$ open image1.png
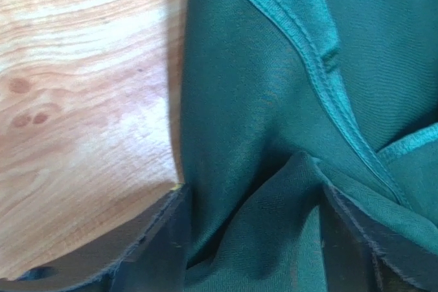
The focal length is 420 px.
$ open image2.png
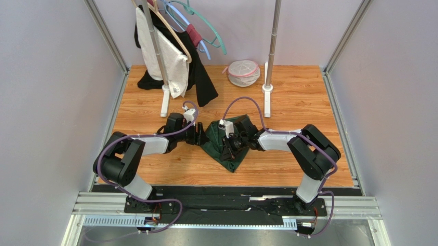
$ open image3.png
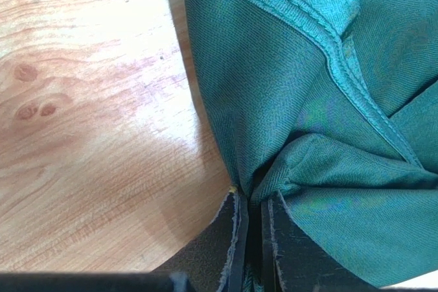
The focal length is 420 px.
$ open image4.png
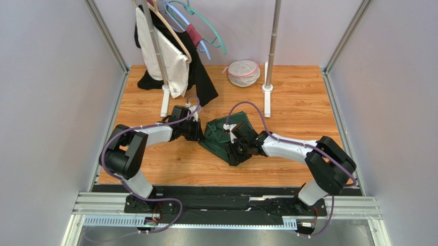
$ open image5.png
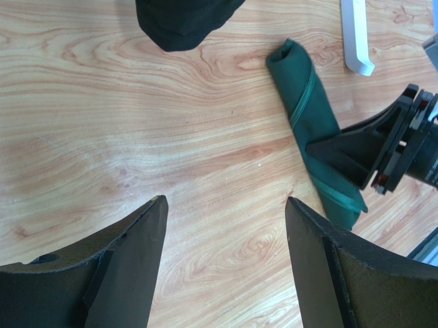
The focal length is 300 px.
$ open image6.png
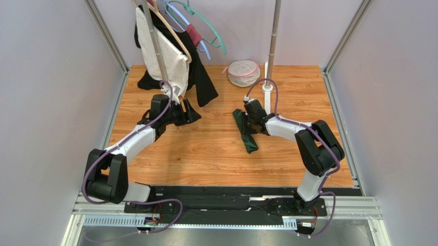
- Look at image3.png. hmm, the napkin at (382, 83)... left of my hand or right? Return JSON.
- {"result": "right"}
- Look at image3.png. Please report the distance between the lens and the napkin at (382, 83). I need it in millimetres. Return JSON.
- {"result_mm": 174}
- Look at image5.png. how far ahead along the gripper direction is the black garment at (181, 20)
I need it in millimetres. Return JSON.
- {"result_mm": 74}
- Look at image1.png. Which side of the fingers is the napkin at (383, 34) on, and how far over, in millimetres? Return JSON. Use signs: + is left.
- {"left_mm": -58}
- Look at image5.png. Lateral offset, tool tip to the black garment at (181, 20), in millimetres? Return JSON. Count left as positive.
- {"left_mm": 24}
